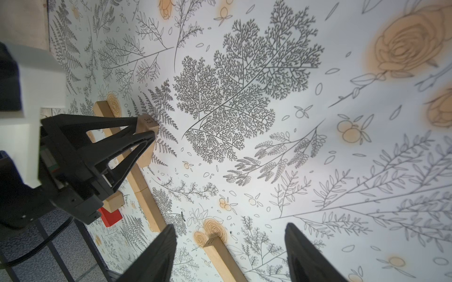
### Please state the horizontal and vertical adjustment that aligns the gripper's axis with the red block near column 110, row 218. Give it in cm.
left by 27.6, then down by 22.6

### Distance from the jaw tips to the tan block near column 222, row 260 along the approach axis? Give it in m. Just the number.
0.058

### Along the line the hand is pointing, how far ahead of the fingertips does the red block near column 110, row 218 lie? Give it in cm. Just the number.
18.9

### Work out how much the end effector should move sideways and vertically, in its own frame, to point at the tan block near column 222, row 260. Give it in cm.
left by 0.9, then down by 13.3

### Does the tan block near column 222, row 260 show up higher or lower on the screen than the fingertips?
lower

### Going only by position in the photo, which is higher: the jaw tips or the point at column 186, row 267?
the jaw tips

